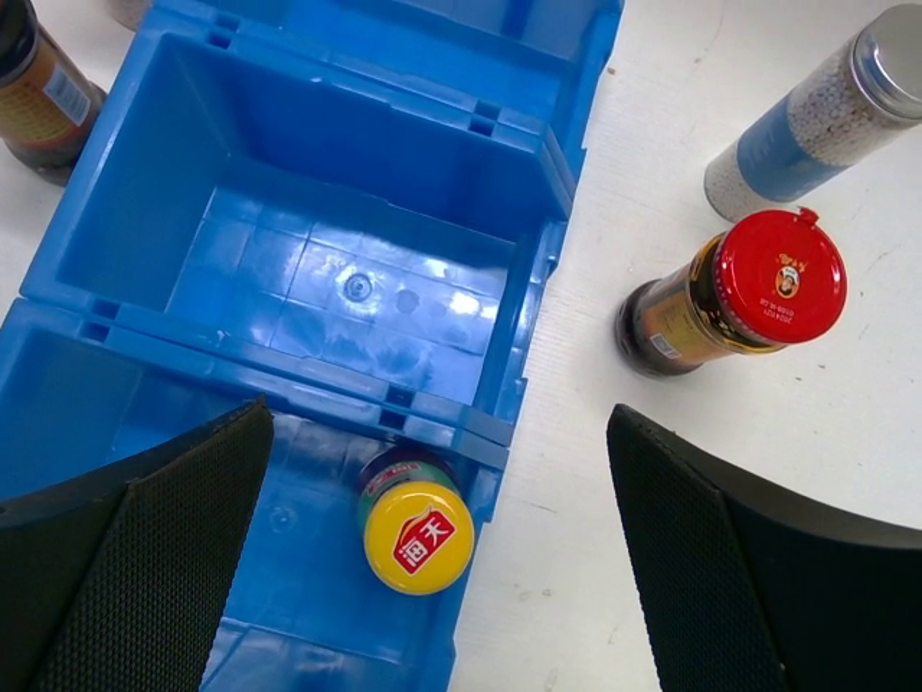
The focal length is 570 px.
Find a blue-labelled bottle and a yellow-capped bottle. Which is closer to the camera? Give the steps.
Blue-labelled bottle: at (859, 101), depth ≈ 29.2 cm
Yellow-capped bottle: at (414, 518), depth ≈ 16.9 cm
Depths: 16.9 < 29.2
Closer: yellow-capped bottle
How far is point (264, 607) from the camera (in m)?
0.334
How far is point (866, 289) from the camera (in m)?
0.425
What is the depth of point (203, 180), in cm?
35.3
